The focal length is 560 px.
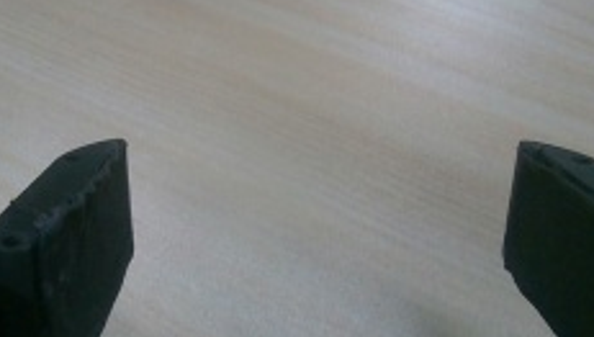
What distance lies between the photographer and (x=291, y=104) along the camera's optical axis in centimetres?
15.9

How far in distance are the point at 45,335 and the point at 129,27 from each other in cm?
12.9

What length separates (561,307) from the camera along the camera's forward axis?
84 mm

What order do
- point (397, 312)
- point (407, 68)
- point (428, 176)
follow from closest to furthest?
point (397, 312), point (428, 176), point (407, 68)

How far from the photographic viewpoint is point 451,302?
0.422 feet

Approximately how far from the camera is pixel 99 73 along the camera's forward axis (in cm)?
16.3

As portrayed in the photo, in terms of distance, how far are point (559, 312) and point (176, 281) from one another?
0.259 feet

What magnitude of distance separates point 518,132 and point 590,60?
41 millimetres

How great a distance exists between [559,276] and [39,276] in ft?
0.232

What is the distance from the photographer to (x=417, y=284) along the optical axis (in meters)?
0.130

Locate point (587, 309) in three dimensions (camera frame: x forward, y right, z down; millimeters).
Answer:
(79, 39, 19)

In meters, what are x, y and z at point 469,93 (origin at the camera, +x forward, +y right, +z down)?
(0.164, 0.050, -0.022)

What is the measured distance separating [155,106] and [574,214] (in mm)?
112

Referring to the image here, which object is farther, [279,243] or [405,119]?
[405,119]

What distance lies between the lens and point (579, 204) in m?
0.079

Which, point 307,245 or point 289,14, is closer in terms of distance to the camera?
point 307,245

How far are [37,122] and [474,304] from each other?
0.122 metres

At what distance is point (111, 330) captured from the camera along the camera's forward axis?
12.1 cm

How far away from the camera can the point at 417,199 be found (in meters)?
0.143

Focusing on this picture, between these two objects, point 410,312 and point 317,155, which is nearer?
point 410,312

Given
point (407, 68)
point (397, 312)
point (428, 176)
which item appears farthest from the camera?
point (407, 68)

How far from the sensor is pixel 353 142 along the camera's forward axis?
152 millimetres

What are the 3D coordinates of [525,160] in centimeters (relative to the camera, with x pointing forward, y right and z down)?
(9.1, 3.6, -0.1)
